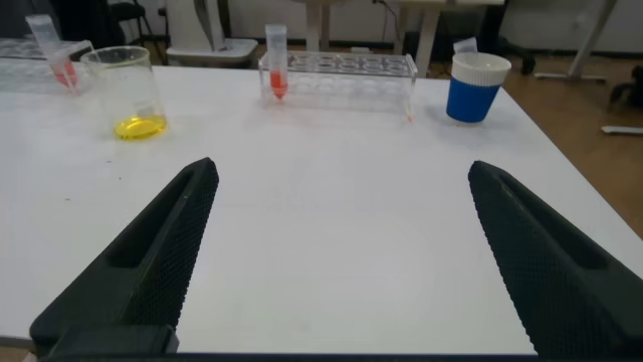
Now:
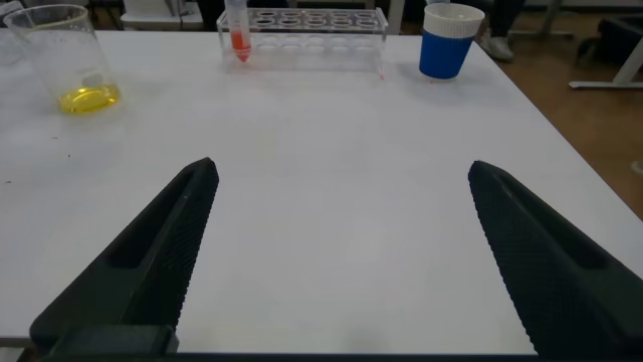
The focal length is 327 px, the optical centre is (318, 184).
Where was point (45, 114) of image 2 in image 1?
[101, 139]
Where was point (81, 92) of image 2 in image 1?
[134, 120]
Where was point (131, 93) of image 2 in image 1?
[176, 123]
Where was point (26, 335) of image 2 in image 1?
hidden
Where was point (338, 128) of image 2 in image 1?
[366, 165]
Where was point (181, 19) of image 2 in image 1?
[219, 54]
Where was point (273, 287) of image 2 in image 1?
[299, 315]
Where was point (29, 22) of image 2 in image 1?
[96, 58]
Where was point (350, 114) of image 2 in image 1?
[377, 152]
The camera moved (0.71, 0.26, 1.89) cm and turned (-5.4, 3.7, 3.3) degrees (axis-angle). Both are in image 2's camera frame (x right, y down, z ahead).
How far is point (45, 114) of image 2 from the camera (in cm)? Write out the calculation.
Match in image 1: (101, 139)
Lens distortion: small
Without the rotation = (101, 139) rotated by (5.4, -3.7, -3.3) degrees = (62, 118)
Parallax in x = 62 - 45 = 17 px
Pixels from centre = 62 - 318 = -256 px
Depth = (focal length * move right - pixels from centre * move ahead) / parallax = (327 * 0.71 - (-256) * 1.89) / 17 = (232.17 - (-483.84)) / 17 = 716.01 / 17 = 42.1 cm
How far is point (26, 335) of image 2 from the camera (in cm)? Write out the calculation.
Match in image 1: hidden, so can't triangulate
Estimated depth ≈ 21.5 cm
